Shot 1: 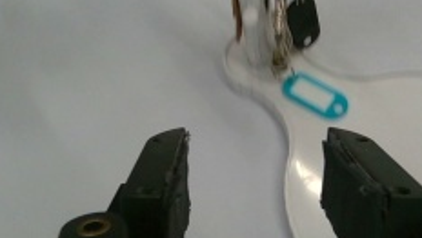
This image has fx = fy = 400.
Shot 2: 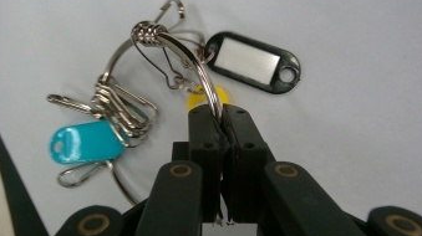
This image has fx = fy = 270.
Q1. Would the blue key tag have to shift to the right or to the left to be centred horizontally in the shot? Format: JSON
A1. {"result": "right"}

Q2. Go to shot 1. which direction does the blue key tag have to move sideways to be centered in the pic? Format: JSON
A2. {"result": "left"}

